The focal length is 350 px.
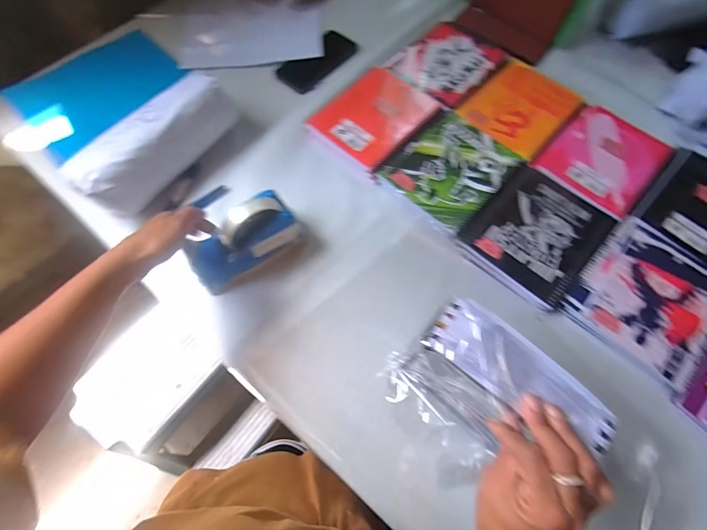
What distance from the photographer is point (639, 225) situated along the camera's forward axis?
21.71 inches

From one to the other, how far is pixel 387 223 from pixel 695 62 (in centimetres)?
62.5

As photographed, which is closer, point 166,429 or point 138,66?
point 138,66

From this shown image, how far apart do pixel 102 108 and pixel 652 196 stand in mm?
973

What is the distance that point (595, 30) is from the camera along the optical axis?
0.77 meters

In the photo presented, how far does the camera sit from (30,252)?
1.00 m

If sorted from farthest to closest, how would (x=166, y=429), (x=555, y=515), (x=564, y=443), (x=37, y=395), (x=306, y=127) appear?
(x=166, y=429), (x=306, y=127), (x=37, y=395), (x=564, y=443), (x=555, y=515)

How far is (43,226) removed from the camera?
0.99m

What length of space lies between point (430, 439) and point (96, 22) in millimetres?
1072

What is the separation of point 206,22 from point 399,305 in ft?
2.27

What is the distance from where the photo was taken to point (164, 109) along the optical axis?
521mm

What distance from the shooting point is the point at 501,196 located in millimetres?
554

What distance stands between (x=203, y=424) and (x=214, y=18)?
3.802 ft

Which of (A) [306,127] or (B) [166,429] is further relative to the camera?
(B) [166,429]

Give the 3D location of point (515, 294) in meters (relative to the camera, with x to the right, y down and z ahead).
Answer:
(0.236, 0.043, 0.512)

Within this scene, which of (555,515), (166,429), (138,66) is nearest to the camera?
(555,515)

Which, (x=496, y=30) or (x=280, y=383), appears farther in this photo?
(x=496, y=30)

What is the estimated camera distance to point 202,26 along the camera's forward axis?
2.332 feet

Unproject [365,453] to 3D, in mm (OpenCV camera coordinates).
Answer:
(14, 235, 439)

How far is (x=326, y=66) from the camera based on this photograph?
0.69m

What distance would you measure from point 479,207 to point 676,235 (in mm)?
316

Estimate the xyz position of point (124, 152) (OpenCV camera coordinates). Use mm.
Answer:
(-327, -160, 501)

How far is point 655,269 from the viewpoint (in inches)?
20.26
